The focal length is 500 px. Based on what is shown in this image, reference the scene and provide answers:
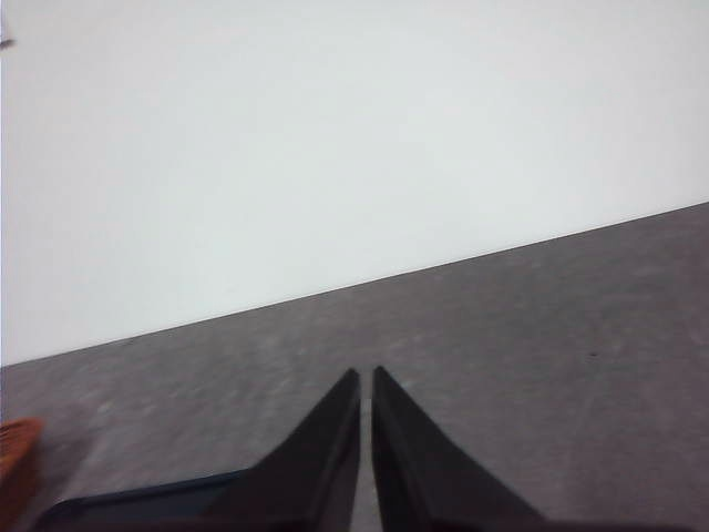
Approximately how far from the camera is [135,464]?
20.85 inches

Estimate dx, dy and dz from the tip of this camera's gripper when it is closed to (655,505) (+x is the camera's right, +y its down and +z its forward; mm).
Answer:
(195, 133, 212)

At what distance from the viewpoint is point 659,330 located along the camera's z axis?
496 millimetres

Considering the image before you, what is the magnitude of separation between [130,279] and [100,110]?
10.39 inches

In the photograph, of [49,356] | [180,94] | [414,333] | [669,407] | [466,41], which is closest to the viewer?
[669,407]

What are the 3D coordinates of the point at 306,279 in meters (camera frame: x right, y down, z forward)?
(-0.091, 0.025, 0.797)

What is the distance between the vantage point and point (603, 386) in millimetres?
449

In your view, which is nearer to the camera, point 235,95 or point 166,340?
point 235,95

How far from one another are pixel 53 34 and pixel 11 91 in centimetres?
10.7

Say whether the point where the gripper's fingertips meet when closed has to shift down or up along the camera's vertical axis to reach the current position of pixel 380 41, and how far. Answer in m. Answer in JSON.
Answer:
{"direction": "up", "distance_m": 0.323}

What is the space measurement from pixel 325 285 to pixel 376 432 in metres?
0.694

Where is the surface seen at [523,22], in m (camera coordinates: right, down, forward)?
(0.205, -0.310, 0.644)

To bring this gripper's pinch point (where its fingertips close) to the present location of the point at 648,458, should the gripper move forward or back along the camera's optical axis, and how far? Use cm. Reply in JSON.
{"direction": "forward", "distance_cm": 24.7}

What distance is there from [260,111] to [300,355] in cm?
34.2

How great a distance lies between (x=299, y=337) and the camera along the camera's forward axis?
0.687m

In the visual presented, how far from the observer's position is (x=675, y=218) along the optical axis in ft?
2.311

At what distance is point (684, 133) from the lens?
2.243 ft

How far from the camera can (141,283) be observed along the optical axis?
815 mm

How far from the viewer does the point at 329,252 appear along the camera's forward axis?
0.777 meters

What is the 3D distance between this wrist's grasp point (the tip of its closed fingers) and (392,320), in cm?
53.9

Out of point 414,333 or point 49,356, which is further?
point 49,356

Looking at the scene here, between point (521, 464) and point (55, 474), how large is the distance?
0.495m

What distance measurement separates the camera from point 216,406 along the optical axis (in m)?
0.588

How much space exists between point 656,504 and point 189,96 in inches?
27.24

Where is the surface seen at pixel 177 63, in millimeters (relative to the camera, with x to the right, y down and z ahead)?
(-252, -273, 683)

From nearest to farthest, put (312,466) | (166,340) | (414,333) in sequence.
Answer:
(312,466) → (414,333) → (166,340)

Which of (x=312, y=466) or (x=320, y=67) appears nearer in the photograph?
(x=312, y=466)
